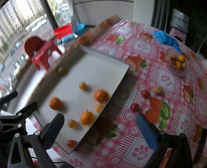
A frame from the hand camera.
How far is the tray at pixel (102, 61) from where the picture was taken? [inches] 11.6 inches
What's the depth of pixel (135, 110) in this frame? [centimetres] 20.1 centimetres
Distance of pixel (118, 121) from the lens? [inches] 8.0 inches
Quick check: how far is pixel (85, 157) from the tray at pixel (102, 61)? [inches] 12.0 inches
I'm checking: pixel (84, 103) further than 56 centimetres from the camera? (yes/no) no
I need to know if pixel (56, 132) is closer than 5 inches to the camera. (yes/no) yes
